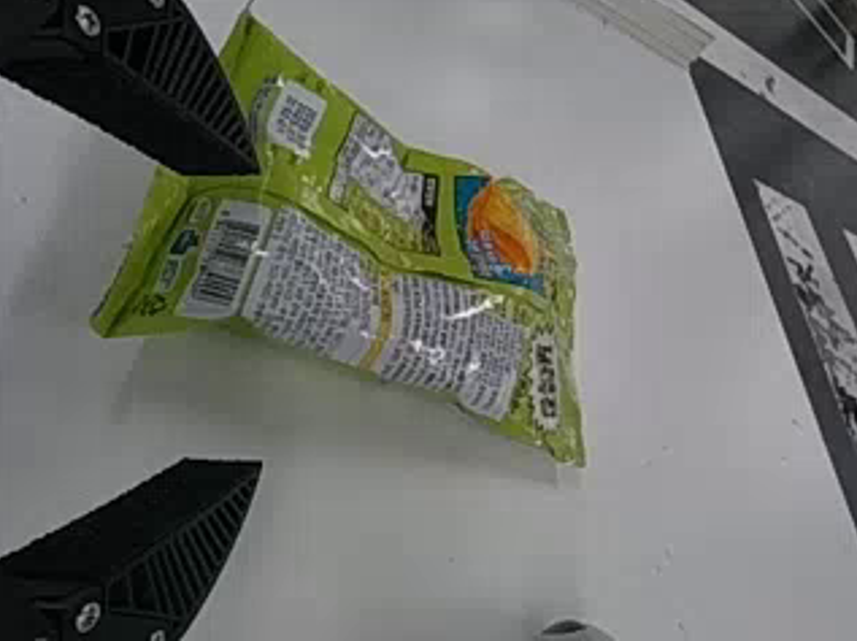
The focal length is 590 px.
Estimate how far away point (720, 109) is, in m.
2.865
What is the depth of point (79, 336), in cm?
22.6
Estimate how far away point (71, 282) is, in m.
0.233
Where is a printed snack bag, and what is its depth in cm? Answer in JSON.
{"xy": [379, 255], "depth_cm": 26.5}
